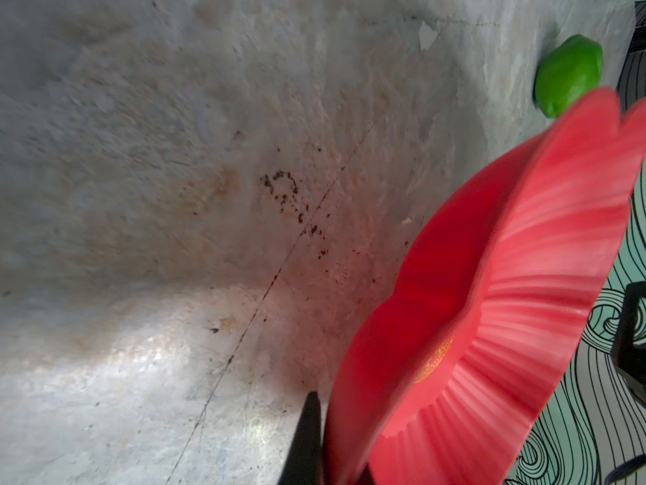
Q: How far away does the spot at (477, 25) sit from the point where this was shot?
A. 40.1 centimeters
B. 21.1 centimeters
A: B
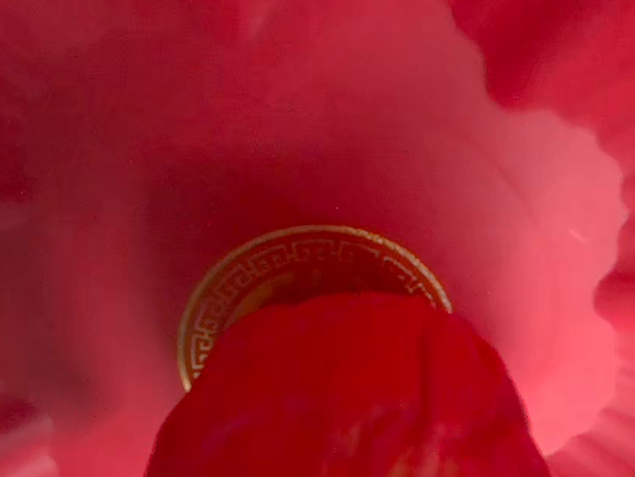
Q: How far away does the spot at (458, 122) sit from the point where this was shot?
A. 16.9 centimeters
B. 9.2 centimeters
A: B
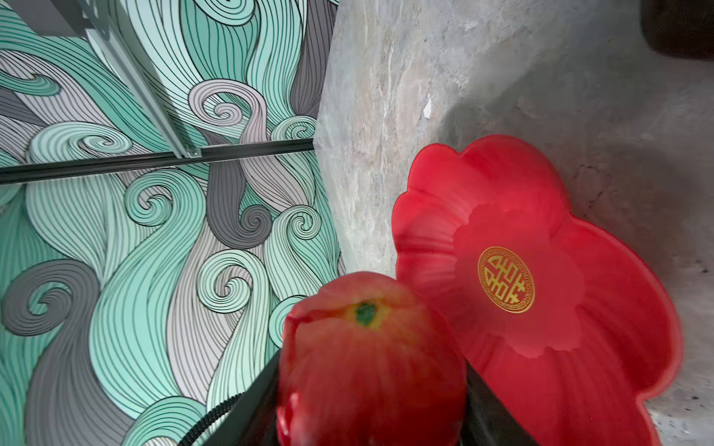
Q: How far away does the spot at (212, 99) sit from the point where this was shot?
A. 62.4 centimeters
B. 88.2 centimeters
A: A
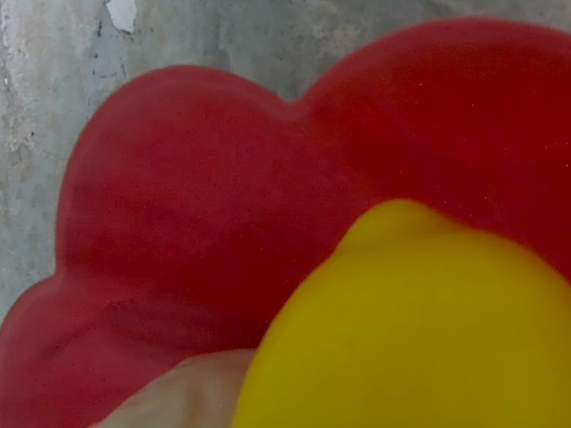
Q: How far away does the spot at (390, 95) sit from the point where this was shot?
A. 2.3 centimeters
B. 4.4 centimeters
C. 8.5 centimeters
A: C
